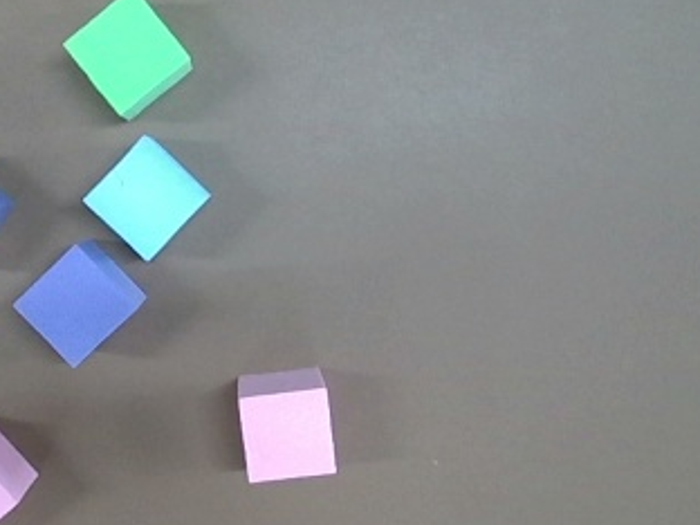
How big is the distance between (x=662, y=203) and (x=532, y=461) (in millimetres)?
210

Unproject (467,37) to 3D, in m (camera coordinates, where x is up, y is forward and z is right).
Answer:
(0.159, 0.629, 0.081)

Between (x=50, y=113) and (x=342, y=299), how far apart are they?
0.25 m

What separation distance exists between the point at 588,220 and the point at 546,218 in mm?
31

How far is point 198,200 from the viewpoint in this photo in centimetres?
56.5

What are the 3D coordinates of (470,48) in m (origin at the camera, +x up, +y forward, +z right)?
(0.151, 0.630, 0.083)

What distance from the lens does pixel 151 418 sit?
2.084ft

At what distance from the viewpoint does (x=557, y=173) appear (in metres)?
0.65

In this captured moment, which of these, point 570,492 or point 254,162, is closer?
point 254,162

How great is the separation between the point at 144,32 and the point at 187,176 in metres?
0.10

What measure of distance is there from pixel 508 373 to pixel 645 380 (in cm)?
10.0

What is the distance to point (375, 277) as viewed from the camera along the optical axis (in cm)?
64.1

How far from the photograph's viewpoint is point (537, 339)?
2.159 ft

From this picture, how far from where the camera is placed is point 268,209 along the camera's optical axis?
628 mm

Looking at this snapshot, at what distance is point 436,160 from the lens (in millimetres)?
636

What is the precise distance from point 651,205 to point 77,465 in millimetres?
462

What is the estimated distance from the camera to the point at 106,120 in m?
0.61

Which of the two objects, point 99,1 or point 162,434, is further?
point 162,434

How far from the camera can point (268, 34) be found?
0.61 m

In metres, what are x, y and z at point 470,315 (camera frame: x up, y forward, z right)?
(-0.038, 0.651, 0.085)

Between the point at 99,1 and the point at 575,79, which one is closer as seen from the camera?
the point at 99,1
